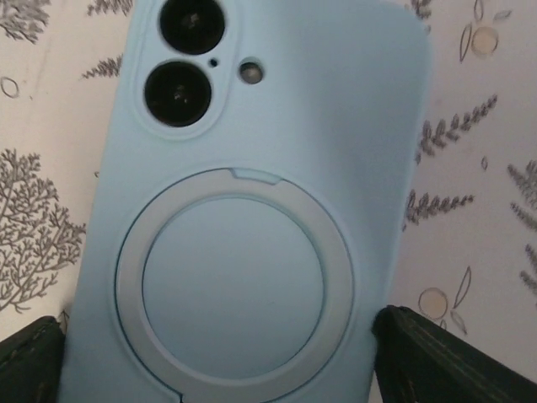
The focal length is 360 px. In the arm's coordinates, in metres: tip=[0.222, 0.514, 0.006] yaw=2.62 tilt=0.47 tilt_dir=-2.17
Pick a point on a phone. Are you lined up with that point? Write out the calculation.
Phone: pixel (244, 227)
Going straight down, the gripper lands at: (222, 334)
Gap right in the picture: about 0.005 m
Gap up in the picture: about 0.028 m
Picture right, in the arm's axes = (cos(yaw), sin(yaw)) = (cos(2.62), sin(2.62)) = (-0.867, 0.498)
Picture up, in the arm's axes = (-sin(yaw), cos(yaw)) = (-0.498, -0.867)
Move = gap right * picture right + gap up * picture up = 0.005 * (-0.867, 0.498) + 0.028 * (-0.498, -0.867) = (-0.018, -0.022) m
New position = tip + move = (0.222, 0.514) + (-0.018, -0.022) = (0.204, 0.492) m
Length of the move = sqrt((-0.018)^2 + (-0.022)^2) = 0.028 m
Lined up (within 0.02 m)? 0.028 >= 0.02, so no
